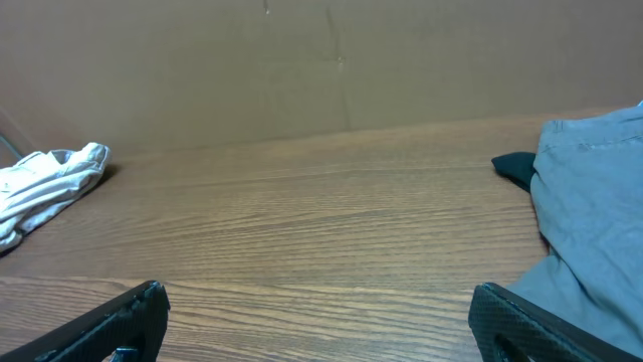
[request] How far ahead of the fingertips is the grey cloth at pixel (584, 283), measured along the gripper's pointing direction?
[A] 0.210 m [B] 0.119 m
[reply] [B]
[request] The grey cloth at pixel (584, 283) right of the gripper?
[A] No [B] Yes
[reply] [B]
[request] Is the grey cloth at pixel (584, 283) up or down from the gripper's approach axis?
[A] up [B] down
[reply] [B]
